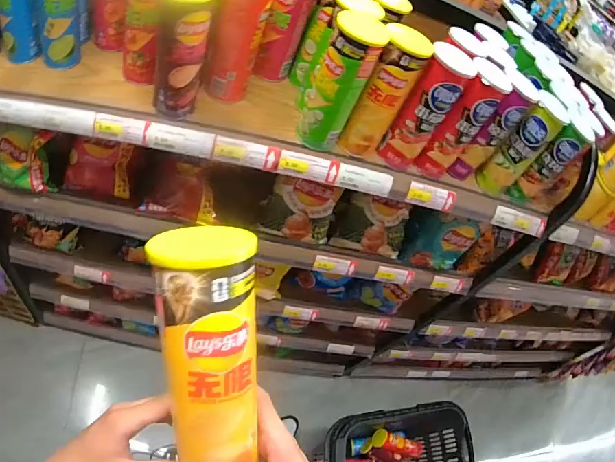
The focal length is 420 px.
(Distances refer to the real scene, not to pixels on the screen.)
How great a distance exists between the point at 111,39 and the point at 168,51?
0.20m

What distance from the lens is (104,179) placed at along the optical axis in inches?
28.92

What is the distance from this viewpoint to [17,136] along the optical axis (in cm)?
60.0

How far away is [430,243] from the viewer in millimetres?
893

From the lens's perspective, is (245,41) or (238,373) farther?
(245,41)

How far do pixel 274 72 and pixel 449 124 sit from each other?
304 mm

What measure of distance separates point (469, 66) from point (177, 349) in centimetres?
52.3

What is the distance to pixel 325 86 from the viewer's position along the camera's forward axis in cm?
54.6

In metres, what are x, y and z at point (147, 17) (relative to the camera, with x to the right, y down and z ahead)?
(-0.207, -0.289, 0.487)

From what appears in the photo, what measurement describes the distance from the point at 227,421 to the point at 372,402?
1789 mm

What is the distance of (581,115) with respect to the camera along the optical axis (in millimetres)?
650

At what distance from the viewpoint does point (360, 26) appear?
486 mm

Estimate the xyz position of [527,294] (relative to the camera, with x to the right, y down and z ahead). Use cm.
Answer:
(68.1, 19.6, 115.8)

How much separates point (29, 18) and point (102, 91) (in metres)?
0.18

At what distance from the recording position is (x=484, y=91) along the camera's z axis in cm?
55.3

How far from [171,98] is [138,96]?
0.234ft

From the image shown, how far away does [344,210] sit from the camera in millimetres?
889

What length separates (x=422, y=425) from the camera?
4.866 ft

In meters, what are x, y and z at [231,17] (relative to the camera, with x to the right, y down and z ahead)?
(-0.092, -0.285, 0.506)
